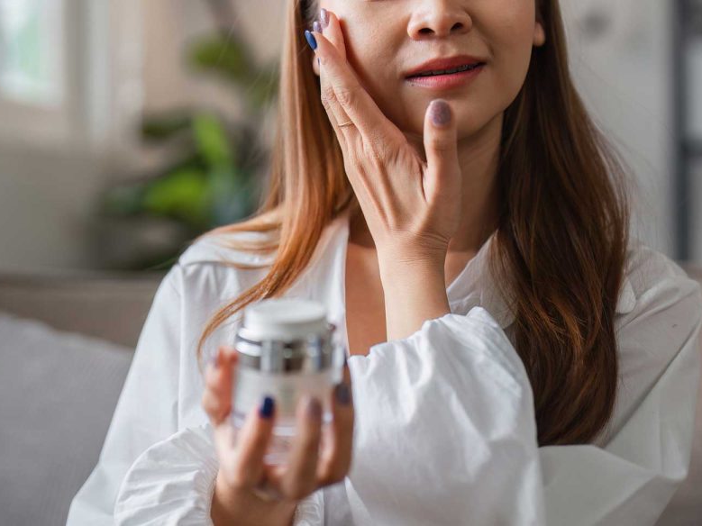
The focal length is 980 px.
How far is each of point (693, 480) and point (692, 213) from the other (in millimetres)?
2255

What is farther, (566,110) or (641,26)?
(641,26)

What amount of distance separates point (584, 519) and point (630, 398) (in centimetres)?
13

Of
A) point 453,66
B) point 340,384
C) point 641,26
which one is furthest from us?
point 641,26

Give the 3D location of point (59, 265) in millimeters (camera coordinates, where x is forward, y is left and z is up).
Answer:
(2809, 828, -6)

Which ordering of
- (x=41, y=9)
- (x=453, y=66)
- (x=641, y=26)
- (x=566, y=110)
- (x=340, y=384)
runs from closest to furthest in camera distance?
1. (x=340, y=384)
2. (x=453, y=66)
3. (x=566, y=110)
4. (x=41, y=9)
5. (x=641, y=26)

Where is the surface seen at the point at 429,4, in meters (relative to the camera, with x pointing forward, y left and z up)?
(0.88, -0.07, 0.23)

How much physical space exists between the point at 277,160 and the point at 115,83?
2.13 metres

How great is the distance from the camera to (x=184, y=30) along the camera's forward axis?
3.54m

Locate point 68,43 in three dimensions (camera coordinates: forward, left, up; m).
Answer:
(2.99, 0.85, 0.67)

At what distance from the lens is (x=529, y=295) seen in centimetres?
96

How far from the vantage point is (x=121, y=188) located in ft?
10.0

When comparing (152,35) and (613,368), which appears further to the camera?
(152,35)

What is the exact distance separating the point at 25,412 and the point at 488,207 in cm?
82

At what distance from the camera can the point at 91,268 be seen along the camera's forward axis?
122 inches

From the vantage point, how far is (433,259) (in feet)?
2.80

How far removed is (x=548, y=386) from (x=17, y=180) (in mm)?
1928

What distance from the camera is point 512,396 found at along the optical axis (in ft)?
2.48

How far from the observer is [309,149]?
1086 millimetres

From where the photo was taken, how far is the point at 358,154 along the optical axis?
0.89 meters

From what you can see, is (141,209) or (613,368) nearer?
(613,368)

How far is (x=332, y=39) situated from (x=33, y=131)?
198 centimetres

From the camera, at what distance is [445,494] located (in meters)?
0.78
